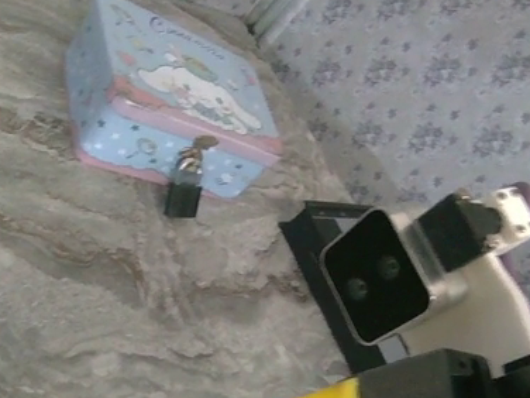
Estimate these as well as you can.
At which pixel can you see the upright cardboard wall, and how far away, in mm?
upright cardboard wall not found
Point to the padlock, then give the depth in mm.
(183, 196), 471 mm
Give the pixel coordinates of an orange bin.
no orange bin in view
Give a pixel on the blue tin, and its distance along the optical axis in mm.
(168, 91), 435 mm
